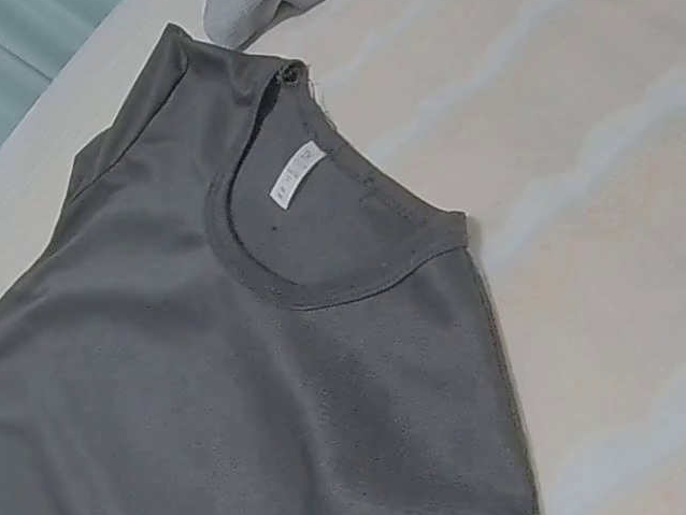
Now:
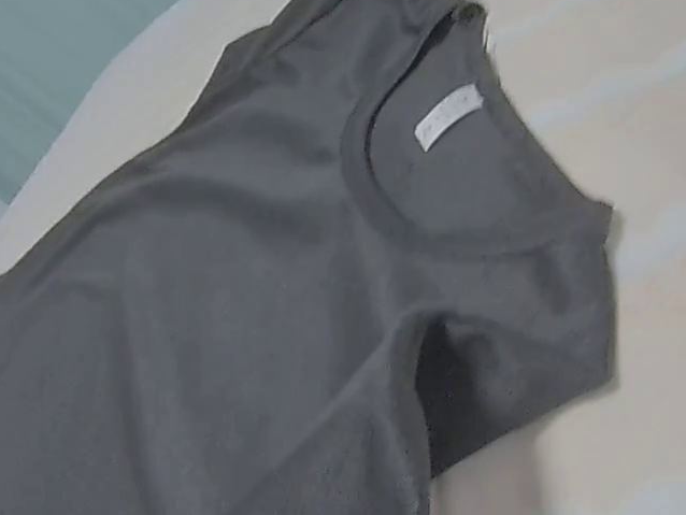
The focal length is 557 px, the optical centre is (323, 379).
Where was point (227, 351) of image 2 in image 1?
[153, 450]
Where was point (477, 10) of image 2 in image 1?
[299, 67]
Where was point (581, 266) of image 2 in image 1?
[452, 276]
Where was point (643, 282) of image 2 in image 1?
[512, 273]
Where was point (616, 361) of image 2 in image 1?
[508, 352]
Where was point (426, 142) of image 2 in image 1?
[283, 202]
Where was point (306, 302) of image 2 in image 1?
[215, 383]
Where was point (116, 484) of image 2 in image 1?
out of view
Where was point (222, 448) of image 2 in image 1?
out of view
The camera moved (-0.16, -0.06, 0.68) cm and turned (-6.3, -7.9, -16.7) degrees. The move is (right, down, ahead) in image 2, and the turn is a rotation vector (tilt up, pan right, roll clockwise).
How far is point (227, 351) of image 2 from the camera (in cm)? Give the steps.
Match in image 1: (153, 450)
Lens distortion: small
Without the rotation = (153, 450) rotated by (6.3, 7.9, 16.7) degrees = (230, 349)
Shift in x = 230 - 227 = 3 px, too small to triangulate
Depth ≈ 23.3 cm
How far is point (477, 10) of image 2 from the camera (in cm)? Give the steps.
Match in image 1: (299, 67)
Lens distortion: too large to triangulate
Depth ≈ 25.1 cm
